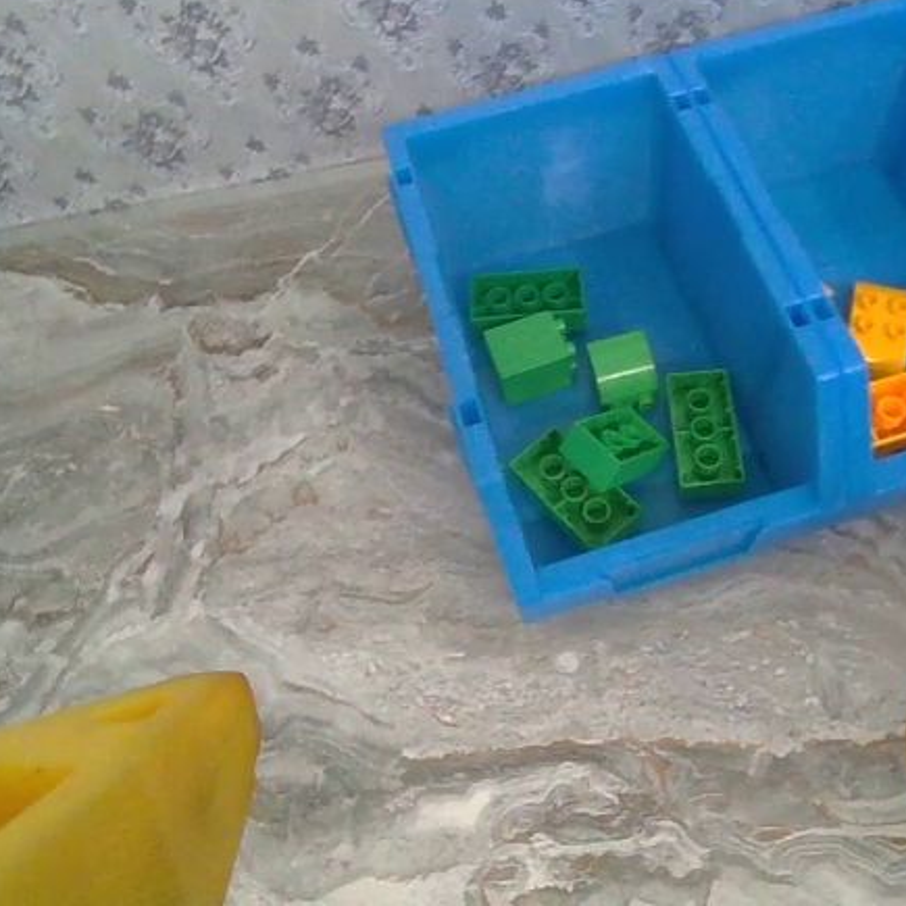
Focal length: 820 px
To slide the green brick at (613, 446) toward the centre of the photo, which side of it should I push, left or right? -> Right.
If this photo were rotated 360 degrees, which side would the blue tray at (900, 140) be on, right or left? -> Right.
